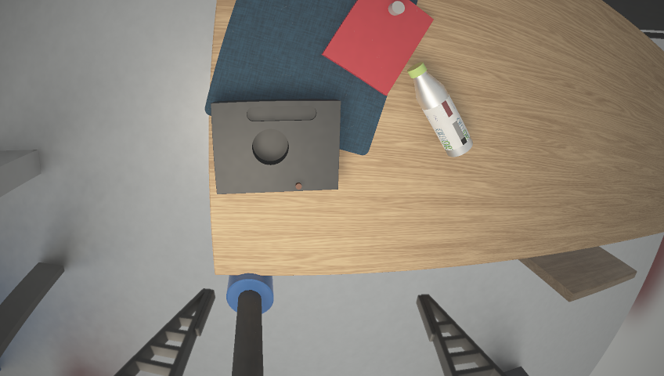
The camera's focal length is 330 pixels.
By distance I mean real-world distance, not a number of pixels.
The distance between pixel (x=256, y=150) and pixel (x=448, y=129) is 0.31 m.
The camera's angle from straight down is 22 deg.
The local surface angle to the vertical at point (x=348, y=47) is 90 deg.
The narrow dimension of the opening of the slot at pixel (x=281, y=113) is 0.02 m.
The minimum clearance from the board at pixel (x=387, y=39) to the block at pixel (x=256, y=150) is 0.05 m.
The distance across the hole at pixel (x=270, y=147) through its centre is 0.05 m.
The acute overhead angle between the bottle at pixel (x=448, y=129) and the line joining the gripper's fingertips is 52 deg.
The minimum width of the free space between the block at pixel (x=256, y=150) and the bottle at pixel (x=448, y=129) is 0.12 m.
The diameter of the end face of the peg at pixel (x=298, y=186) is 0.01 m.
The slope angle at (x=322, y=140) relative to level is 0 deg.
